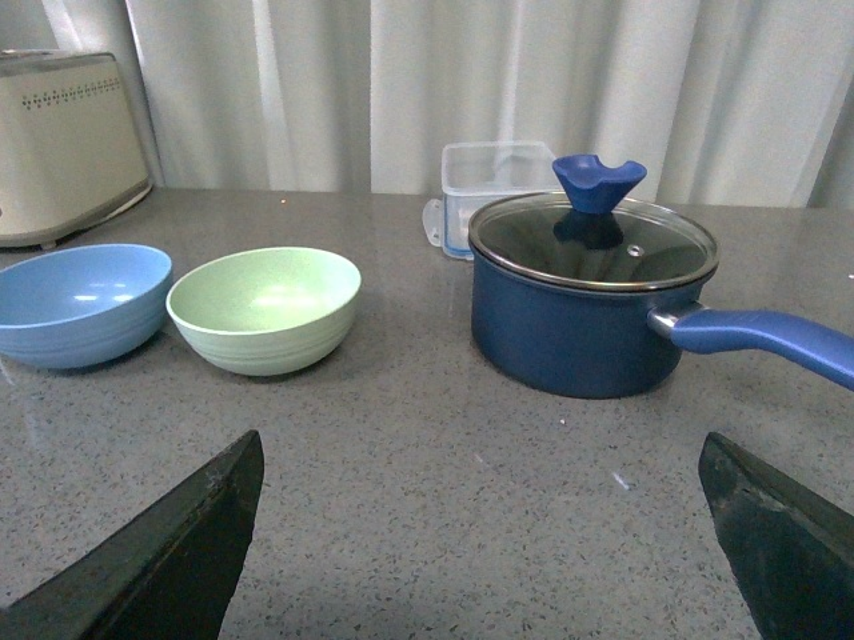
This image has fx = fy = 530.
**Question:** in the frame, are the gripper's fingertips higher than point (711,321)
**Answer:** No

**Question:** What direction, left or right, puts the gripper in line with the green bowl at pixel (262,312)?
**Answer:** Left

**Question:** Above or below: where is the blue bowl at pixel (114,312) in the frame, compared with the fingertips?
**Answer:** Above

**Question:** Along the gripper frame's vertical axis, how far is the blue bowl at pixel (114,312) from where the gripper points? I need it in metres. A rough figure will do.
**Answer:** Down by 0.10 metres

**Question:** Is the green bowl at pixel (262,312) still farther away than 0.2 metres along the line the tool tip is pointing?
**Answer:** Yes

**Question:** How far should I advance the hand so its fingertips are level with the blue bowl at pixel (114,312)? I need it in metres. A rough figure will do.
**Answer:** Roughly 0.24 metres

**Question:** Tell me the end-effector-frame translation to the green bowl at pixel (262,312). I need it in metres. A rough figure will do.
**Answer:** Left by 0.14 metres; down by 0.14 metres; forward by 0.30 metres

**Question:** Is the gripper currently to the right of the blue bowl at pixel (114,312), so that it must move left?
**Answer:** Yes

